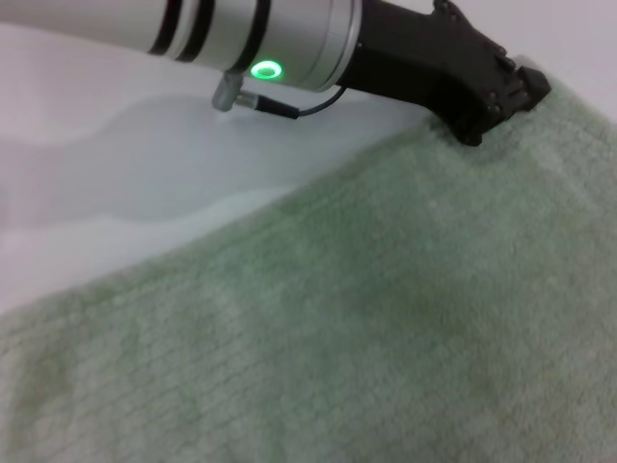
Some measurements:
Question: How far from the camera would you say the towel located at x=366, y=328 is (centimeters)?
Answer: I'd say 28.5 cm.

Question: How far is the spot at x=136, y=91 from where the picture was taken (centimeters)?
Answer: 38.4 cm, roughly.

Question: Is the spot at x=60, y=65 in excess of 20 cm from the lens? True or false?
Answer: true

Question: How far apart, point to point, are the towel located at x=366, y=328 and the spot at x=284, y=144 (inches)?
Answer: That's roughly 5.1 in.

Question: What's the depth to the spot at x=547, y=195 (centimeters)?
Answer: 31.9 cm.

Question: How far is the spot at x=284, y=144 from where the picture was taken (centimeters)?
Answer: Depth: 35.5 cm.

